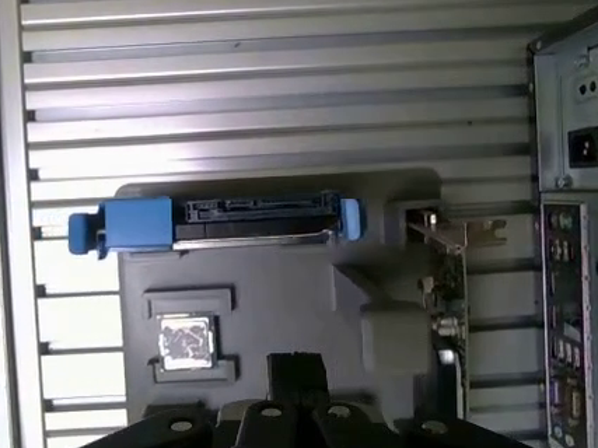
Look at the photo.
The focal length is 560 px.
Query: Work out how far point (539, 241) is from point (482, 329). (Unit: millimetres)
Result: 71 mm
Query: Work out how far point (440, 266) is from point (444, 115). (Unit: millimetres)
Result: 110 mm
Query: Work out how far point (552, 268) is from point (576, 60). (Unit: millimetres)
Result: 130 mm
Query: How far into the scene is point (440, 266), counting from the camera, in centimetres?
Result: 33.4 cm
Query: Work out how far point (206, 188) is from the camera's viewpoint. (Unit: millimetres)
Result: 368 mm
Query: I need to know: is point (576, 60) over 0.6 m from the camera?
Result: no
